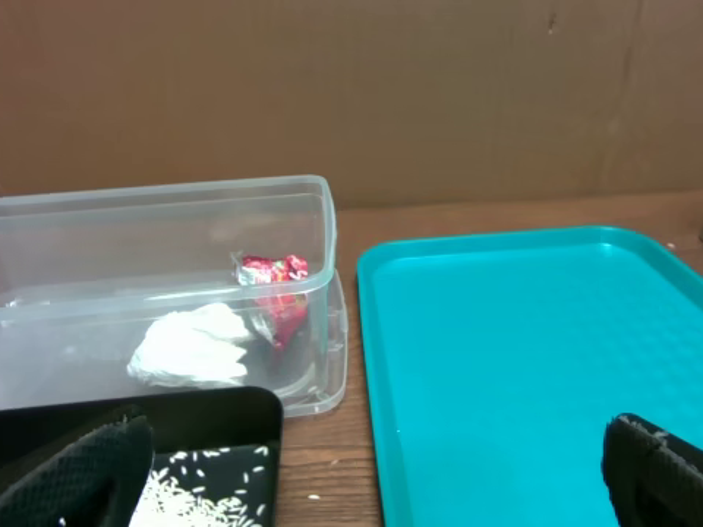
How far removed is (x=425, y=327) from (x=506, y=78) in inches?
12.92

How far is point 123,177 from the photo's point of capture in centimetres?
60.7

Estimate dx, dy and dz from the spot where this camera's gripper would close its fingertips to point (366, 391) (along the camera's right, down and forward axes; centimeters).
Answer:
(0.7, 5.8, 24.6)

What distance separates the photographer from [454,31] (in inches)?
20.38

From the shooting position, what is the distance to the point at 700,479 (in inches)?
2.57

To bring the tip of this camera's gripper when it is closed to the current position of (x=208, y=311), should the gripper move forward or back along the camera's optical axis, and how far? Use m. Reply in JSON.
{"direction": "forward", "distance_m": 0.184}

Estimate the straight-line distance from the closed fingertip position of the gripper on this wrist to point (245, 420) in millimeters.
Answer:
215

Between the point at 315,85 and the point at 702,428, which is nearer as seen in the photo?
the point at 702,428

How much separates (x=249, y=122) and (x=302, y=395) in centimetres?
36.1

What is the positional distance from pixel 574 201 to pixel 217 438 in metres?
0.525

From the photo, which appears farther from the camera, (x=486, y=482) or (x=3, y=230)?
(x=3, y=230)

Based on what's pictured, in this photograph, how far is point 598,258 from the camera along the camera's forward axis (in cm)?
47.1

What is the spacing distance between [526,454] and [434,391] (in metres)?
0.075

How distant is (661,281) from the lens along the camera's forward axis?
0.427 m

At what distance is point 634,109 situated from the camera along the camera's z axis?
0.561m

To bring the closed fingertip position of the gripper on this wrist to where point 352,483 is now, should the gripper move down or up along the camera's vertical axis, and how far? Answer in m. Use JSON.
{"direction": "down", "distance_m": 0.095}

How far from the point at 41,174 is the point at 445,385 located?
1.829 ft

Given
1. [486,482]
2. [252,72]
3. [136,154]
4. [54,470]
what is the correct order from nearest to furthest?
[54,470]
[486,482]
[252,72]
[136,154]

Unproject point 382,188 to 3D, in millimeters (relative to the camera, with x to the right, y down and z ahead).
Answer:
(42, -97, 615)

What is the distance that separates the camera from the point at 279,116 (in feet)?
1.860

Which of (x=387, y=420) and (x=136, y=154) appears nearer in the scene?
(x=387, y=420)

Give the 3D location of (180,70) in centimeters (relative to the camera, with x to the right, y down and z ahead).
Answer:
(-19.0, -21.5, 54.1)

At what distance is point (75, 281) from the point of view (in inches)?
18.03

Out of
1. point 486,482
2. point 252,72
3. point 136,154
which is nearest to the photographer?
point 486,482

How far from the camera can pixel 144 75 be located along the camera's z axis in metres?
0.543

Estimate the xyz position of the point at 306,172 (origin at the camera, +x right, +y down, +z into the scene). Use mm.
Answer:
(-55, -115, 604)

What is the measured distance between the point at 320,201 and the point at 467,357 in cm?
18.3
